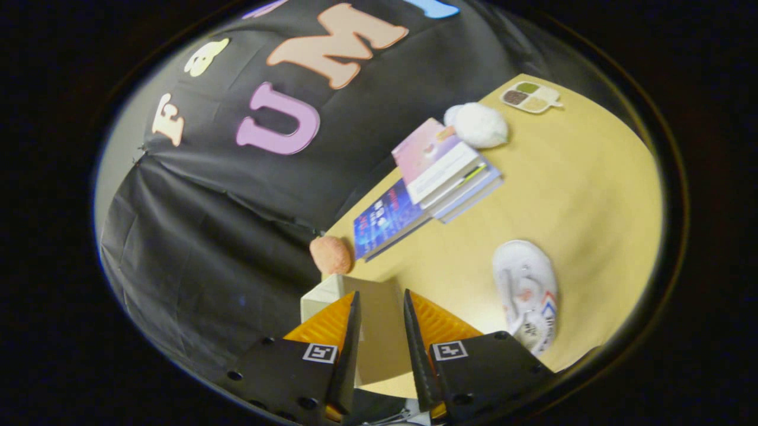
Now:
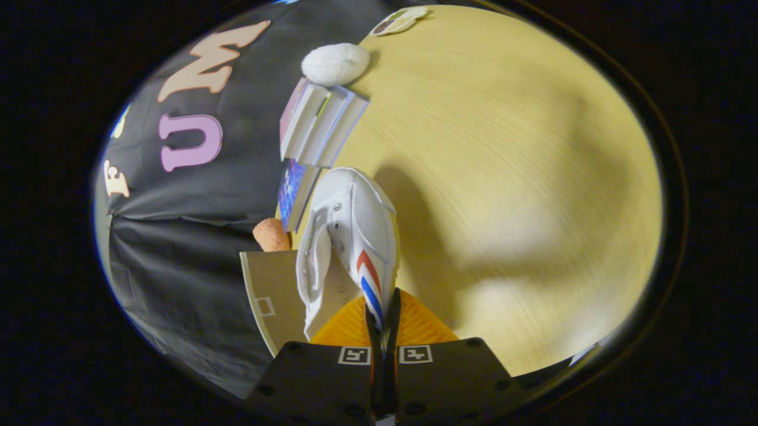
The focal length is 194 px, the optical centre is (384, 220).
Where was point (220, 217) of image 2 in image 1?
[269, 211]
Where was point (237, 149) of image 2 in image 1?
[321, 154]
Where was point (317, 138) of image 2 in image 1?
[451, 196]
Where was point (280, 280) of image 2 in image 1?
[371, 311]
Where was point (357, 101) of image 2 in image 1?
[497, 178]
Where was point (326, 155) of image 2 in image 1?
[450, 213]
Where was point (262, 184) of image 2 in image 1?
[328, 198]
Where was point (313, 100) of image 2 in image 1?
[470, 164]
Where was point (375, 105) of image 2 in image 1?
[506, 186]
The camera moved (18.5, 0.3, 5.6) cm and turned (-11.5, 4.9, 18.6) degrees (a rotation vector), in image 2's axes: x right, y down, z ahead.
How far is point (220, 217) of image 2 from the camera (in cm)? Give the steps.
Match in image 1: (269, 211)
Lens distortion: too large to triangulate
Depth by eye ≈ 74.0 cm
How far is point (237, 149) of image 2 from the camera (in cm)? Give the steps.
Match in image 1: (321, 154)
Lens distortion: too large to triangulate
Depth by eye ≈ 56.1 cm
